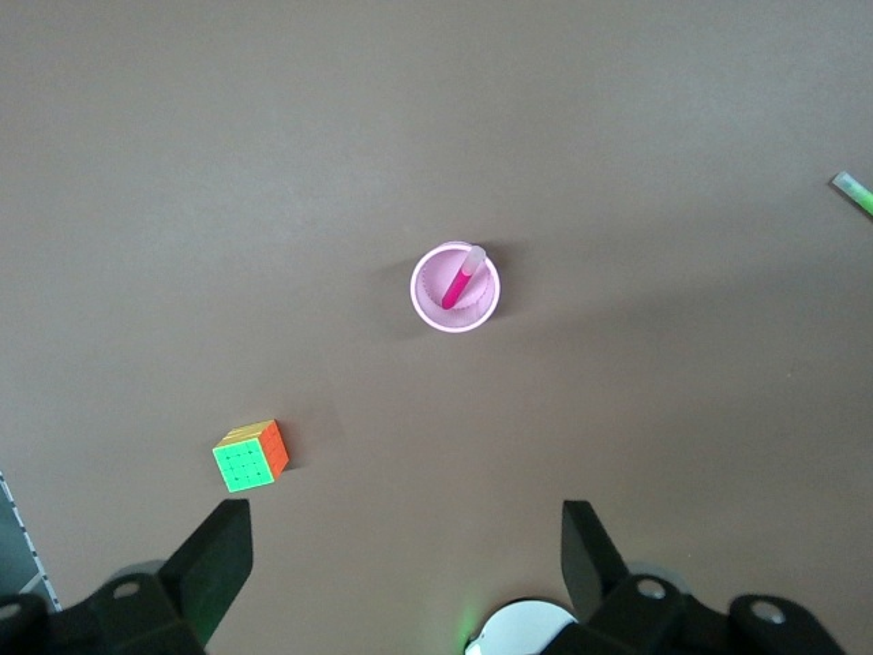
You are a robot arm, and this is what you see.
Along the approach axis, how far is the pink marker ahead of the jaws?
1) 379 millimetres
2) 59 millimetres
3) 110 millimetres
4) 204 millimetres
1) 379 millimetres
lateral delta fingertips to the pink marker
1) right: 47 millimetres
2) left: 47 millimetres
1) right: 47 millimetres
My camera shows the pink marker; should I move up or down in this frame to point straight at it?
1) down
2) up
2) up
